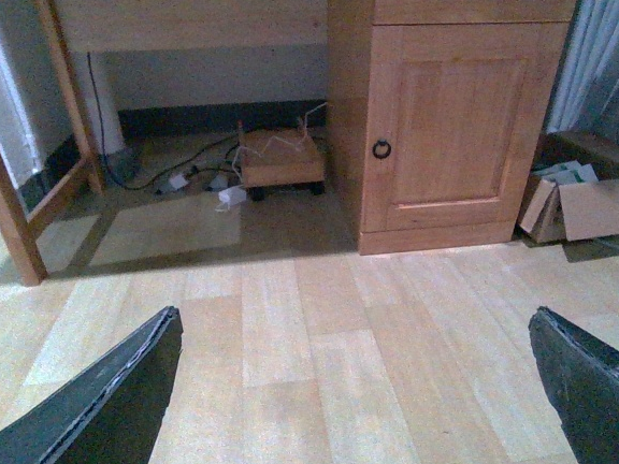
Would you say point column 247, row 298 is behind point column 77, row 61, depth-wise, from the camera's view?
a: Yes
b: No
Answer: b
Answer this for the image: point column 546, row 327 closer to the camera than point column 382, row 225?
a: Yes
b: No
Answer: a
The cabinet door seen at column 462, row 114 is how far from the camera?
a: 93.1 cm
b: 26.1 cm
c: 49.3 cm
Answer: a
